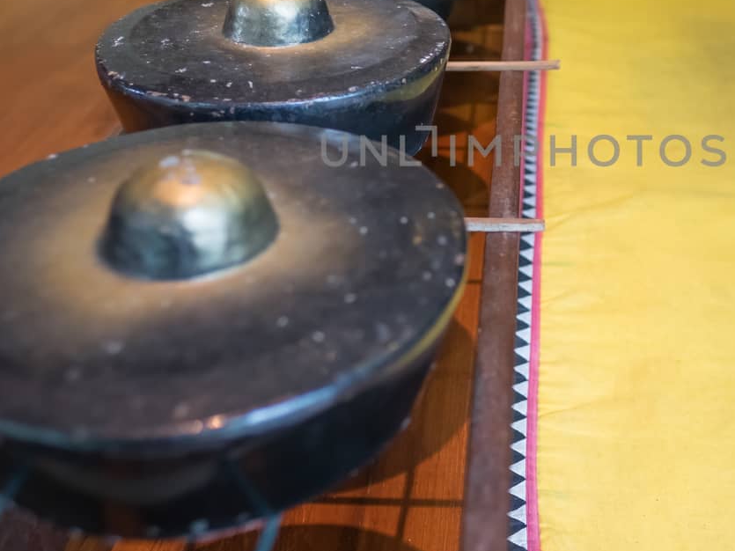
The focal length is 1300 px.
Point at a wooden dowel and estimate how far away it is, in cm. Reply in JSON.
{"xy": [506, 66], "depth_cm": 104.9}
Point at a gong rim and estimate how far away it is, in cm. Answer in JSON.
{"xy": [215, 308], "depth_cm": 63.4}
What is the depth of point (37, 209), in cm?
69.2
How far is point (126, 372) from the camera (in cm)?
60.1
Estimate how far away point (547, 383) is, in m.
0.998
